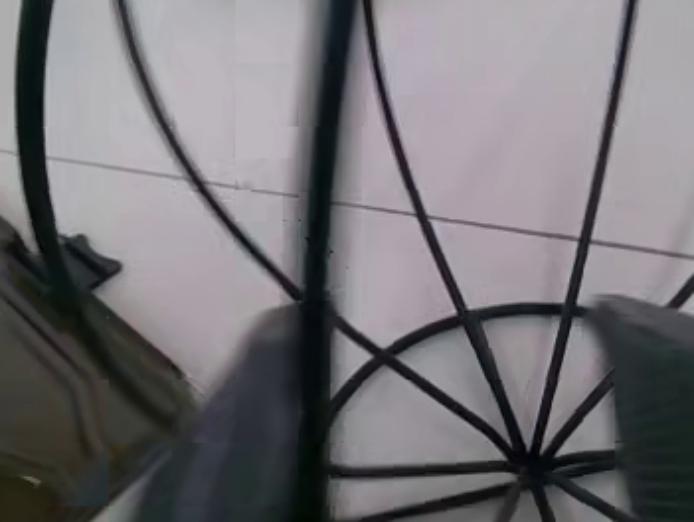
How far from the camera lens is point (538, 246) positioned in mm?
260

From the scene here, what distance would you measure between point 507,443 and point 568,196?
0.347 ft

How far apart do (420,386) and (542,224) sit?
7.9cm

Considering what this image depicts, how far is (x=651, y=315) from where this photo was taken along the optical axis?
91 millimetres

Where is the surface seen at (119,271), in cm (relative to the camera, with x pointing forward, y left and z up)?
(29.7, 8.6, -0.4)

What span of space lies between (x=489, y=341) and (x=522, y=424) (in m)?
0.032

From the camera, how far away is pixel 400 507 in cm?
19.7

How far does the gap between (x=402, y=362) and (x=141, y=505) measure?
171 mm

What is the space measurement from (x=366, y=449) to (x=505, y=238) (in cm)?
9.3

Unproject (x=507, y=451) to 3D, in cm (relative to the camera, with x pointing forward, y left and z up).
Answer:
(20.3, -4.2, -5.0)

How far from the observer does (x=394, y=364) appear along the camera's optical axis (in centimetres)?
23.4

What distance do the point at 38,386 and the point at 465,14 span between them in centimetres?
26.4

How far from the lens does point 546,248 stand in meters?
0.258

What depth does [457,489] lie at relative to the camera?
0.198m

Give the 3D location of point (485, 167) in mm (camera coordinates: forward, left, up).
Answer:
(296, -53, 35)

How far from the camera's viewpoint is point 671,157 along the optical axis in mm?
279

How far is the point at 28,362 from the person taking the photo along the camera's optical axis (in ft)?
0.860

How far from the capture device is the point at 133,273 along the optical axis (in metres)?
0.294
